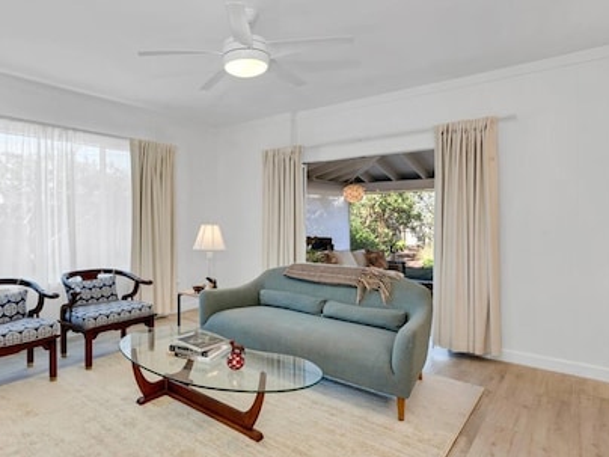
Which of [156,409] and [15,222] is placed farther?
[15,222]

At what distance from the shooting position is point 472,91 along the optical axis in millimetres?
4356

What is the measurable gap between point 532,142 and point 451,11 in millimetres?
1688

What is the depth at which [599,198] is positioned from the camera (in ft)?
12.6

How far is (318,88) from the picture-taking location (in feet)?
14.8

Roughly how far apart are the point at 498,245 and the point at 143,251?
153 inches

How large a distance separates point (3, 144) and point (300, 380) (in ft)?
12.0

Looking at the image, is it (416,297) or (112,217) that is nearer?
(416,297)

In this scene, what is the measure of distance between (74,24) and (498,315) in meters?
4.37

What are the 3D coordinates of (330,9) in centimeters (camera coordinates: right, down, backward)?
(16, -147, -281)

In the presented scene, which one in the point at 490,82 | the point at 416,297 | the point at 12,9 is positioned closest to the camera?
the point at 12,9

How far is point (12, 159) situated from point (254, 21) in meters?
2.86

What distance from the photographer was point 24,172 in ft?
12.6

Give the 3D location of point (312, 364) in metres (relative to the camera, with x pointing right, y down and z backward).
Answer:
(0.03, 0.92, -2.87)

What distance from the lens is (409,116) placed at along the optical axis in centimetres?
470

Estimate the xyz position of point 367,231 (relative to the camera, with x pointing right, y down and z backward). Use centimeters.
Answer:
(130, 6, -944)

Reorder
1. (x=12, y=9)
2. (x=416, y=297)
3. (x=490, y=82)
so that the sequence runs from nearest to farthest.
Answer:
1. (x=12, y=9)
2. (x=416, y=297)
3. (x=490, y=82)

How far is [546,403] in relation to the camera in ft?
10.9

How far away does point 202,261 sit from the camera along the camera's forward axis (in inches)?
237

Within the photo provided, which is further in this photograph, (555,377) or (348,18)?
(555,377)

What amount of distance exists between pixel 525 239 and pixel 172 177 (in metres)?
4.04

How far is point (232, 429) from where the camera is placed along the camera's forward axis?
2.55 meters

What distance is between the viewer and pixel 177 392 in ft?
9.42
